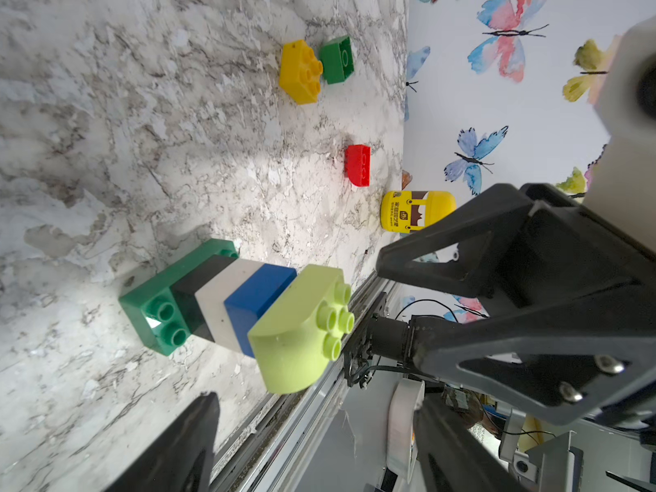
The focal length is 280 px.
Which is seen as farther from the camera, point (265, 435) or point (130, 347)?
point (265, 435)

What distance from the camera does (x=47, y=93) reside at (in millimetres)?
102

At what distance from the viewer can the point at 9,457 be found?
100mm

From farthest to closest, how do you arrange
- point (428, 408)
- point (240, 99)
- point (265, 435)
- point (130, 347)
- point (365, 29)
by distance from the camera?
point (365, 29)
point (265, 435)
point (240, 99)
point (130, 347)
point (428, 408)

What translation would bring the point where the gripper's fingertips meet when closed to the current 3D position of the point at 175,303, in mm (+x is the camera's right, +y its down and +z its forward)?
(-73, -25, 41)

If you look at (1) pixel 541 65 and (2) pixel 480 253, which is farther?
(1) pixel 541 65

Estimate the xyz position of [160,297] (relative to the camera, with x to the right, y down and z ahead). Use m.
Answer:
(-0.082, 0.024, 0.130)

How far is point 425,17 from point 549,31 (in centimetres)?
22.4

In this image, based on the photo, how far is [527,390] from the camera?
0.403 feet

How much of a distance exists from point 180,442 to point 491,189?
0.158m

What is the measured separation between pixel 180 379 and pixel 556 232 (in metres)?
0.211

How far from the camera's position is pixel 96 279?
0.399ft

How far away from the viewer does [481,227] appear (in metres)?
0.129

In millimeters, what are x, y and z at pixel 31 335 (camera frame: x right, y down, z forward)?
(-118, 34, 103)

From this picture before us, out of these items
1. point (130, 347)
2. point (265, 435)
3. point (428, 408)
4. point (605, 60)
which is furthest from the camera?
point (605, 60)

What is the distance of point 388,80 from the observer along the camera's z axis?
1.605 feet

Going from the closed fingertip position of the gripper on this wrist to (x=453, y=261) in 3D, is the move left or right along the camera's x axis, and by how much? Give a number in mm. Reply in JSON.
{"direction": "right", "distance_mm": 76}

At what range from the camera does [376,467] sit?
69.8cm

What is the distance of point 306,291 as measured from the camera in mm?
114

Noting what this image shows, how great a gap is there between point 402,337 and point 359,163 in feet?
0.870

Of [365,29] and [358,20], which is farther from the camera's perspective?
[365,29]

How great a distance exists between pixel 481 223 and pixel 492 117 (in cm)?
59.1

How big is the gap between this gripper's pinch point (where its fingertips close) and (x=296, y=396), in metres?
0.251

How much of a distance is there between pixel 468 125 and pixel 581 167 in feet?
0.709

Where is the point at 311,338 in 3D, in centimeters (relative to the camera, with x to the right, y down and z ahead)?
(-0.6, 3.2, 10.2)

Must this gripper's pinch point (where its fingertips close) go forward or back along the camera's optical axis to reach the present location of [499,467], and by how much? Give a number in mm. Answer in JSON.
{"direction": "back", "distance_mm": 34}

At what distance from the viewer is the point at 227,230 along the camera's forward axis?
0.623 ft
